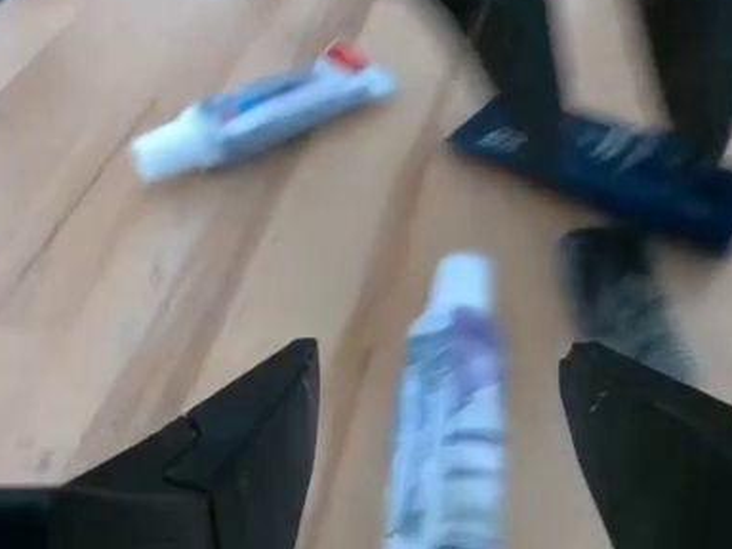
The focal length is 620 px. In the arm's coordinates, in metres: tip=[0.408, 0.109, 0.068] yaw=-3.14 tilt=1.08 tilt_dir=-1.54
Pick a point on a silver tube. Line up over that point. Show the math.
Silver tube: pixel (443, 408)
Spot straight below the gripper: (434, 458)
Error right in the image: about 0.002 m
Error up in the image: about 0.012 m
Image right, in the arm's axes = (cos(yaw), sin(yaw)) = (cos(-3.14), sin(-3.14)) = (-1.000, -0.002)
Image up, in the arm's axes = (-sin(yaw), cos(yaw)) = (0.002, -1.000)
Move = error right * image right + error up * image up = 0.002 * (-1.000, -0.002) + 0.012 * (0.002, -1.000) = (-0.002, -0.012) m
New position = tip + move = (0.408, 0.109) + (-0.002, -0.012) = (0.406, 0.097) m
Distance to move = sqrt((-0.002)^2 + (-0.012)^2) = 0.012 m
Lined up before the move (within 0.02 m)? 0.012 < 0.02, so yes
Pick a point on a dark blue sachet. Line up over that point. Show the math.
Dark blue sachet: pixel (605, 168)
Spot straight below the gripper: (434, 458)
Error right in the image: about 0.059 m
Error up in the image: about 0.095 m
Image right, in the arm's axes = (cos(yaw), sin(yaw)) = (cos(-3.14), sin(-3.14)) = (-1.000, -0.002)
Image up, in the arm's axes = (-sin(yaw), cos(yaw)) = (0.002, -1.000)
Move = error right * image right + error up * image up = 0.059 * (-1.000, -0.002) + 0.095 * (0.002, -1.000) = (-0.059, -0.095) m
New position = tip + move = (0.408, 0.109) + (-0.059, -0.095) = (0.349, 0.014) m
Distance to move = sqrt((-0.059)^2 + (-0.095)^2) = 0.112 m
Lined up before the move (within 0.02 m)? 0.112 >= 0.02, so no
